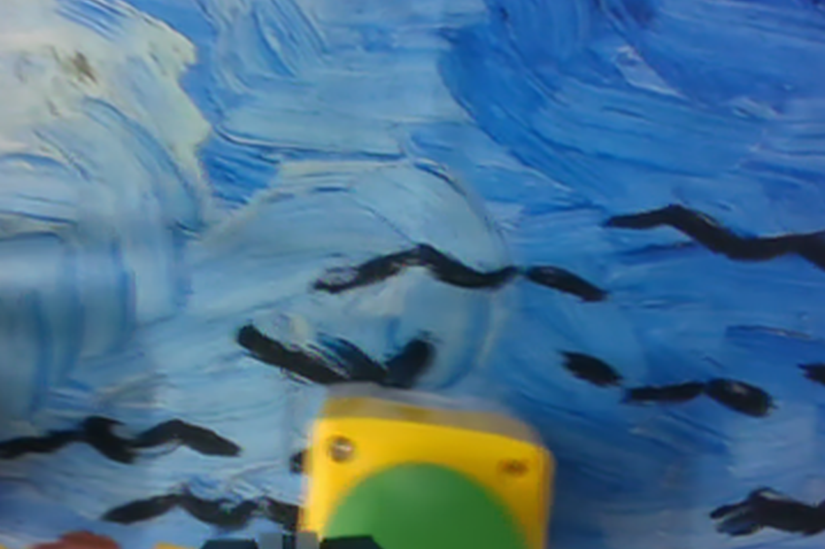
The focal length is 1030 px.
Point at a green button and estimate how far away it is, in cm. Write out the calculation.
Pixel: (430, 515)
Endpoints: (351, 491), (524, 543)
Span in pixels = sqrt((524 - 351)^2 + (543 - 491)^2) = 181 px
Actual span: about 5.0 cm
Depth = focal length * actual span / span in pixels = 1030 * 5.0 / 181 = 28.5 cm
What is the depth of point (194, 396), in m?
0.373
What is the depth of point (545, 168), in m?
0.360
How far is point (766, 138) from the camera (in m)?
0.356
